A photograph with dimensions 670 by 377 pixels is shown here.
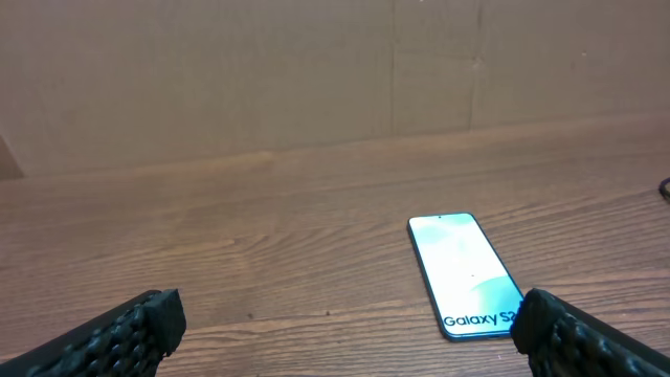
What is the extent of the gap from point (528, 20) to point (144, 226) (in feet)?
2.162

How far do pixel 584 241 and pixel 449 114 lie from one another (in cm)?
33.1

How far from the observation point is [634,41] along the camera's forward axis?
0.584m

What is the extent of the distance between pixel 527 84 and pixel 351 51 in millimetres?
322

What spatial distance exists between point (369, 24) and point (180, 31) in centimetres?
29.0

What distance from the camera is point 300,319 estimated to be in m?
0.292

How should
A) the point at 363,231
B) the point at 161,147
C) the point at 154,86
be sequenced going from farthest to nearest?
the point at 161,147 → the point at 154,86 → the point at 363,231

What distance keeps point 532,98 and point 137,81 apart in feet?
2.229

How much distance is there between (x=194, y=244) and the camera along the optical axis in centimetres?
39.4

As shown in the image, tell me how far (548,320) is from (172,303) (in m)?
0.100

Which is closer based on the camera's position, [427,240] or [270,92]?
[427,240]

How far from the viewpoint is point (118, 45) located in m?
0.515

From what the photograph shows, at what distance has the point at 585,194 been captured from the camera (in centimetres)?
41.9

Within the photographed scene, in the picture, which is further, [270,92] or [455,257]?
[270,92]

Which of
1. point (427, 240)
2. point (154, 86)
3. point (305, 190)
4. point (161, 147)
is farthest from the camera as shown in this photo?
point (161, 147)

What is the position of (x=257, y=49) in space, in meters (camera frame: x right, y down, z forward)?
(-0.125, -0.221, 0.536)

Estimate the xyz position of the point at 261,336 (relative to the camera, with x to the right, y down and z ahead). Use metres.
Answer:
(-0.062, 0.122, 0.281)

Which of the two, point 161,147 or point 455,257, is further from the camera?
point 161,147

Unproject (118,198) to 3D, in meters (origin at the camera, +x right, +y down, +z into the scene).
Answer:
(-0.324, 0.013, 0.503)

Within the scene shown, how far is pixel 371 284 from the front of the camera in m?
0.320

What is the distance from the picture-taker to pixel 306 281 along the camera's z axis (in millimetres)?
331

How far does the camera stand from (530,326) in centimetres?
8.9

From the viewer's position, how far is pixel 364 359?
257 millimetres
